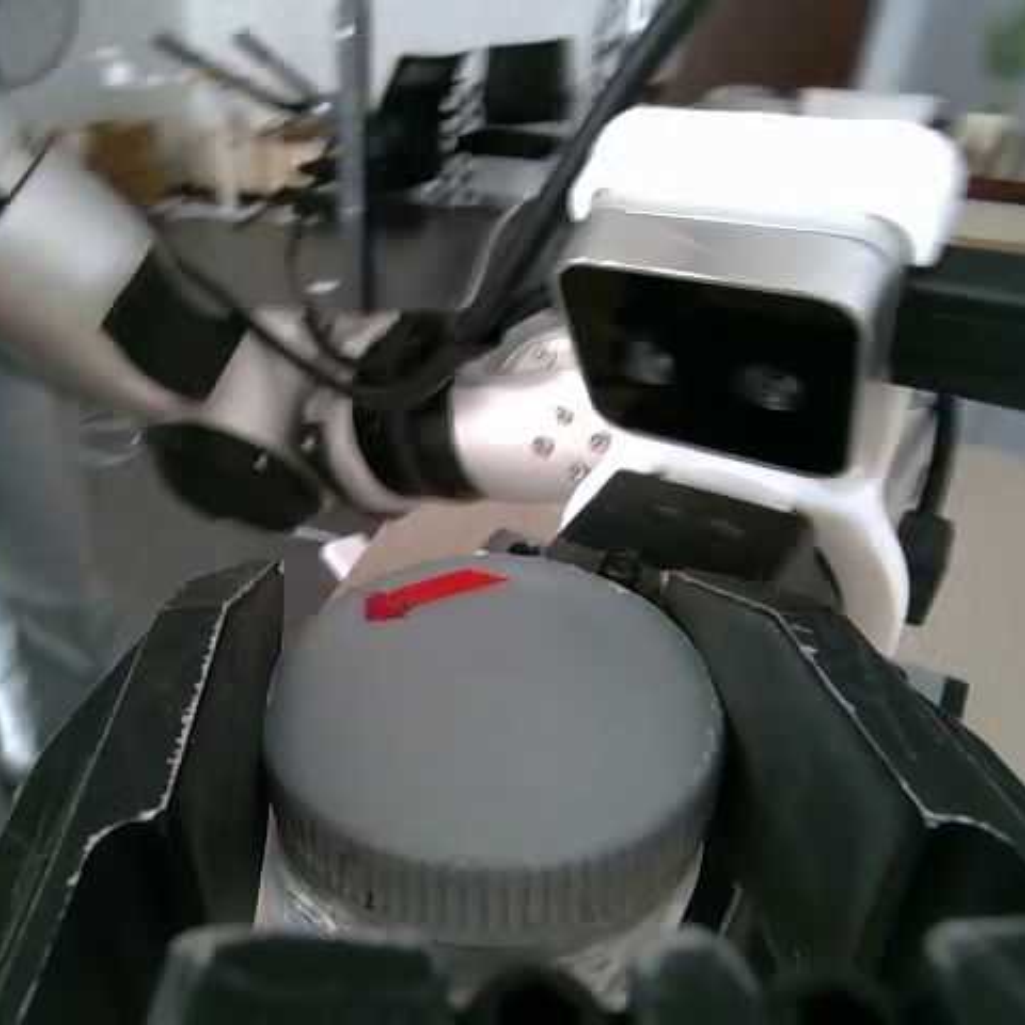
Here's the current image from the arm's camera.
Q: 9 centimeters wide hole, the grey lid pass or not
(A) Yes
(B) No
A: A
